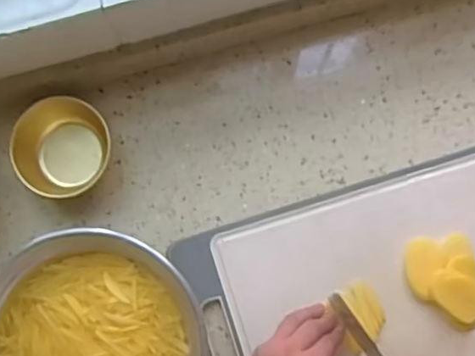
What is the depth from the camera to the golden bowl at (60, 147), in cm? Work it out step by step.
Edges: (60, 95), (60, 199)
Physical size across the view: about 12.3 cm
Apparent size = 199 - 95 = 104 px
Focal length: about 590 px
Distance = focal length * physical size / apparent size = 590 * 12.3 / 104 = 69.8 cm
